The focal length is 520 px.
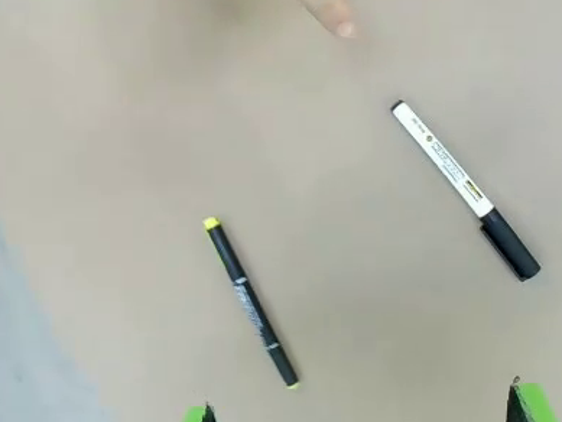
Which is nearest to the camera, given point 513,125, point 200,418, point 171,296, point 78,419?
point 200,418

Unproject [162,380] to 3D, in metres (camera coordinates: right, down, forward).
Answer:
(-0.097, 0.135, 0.400)

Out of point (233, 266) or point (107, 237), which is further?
point (107, 237)

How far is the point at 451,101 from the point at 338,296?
147 millimetres

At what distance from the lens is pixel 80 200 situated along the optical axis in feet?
1.329

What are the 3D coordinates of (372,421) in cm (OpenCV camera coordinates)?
(6.4, 15.0, 34.9)

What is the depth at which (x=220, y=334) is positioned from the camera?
377 millimetres

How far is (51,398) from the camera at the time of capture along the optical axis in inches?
63.41

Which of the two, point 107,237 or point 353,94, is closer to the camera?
point 353,94

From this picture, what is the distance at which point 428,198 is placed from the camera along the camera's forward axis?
31.9 centimetres

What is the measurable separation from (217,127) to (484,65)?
7.17 inches

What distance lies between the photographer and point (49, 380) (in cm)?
159.9

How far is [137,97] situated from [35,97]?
0.364ft

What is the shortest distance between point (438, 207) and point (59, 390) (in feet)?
5.392

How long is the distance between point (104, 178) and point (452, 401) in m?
0.306

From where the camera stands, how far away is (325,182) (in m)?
0.340

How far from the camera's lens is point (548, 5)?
0.281m

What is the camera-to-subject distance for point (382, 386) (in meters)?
0.343

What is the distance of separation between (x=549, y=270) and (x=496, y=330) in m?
0.052

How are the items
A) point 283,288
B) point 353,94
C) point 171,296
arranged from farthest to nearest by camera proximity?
point 171,296 > point 283,288 > point 353,94

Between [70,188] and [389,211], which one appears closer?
[389,211]

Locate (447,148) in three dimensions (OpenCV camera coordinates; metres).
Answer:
(0.102, -0.040, 0.313)

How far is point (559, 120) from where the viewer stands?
0.288 m
